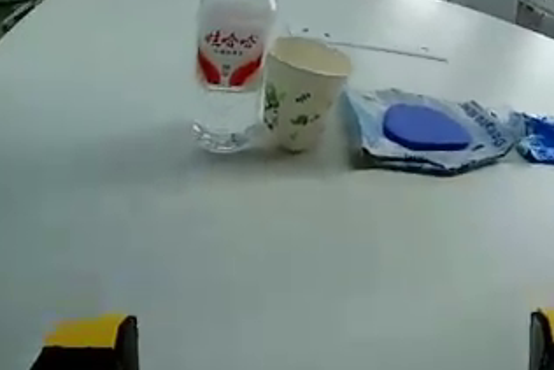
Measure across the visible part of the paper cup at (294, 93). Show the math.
Actual span ≈ 9.0 cm
Opposite edges: (275, 135), (318, 42)
Apparent span = √((318 − 275)² + (135 − 42)²) = 102 px
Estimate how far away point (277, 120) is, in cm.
29.9
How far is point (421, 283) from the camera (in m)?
0.241
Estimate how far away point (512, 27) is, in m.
1.260
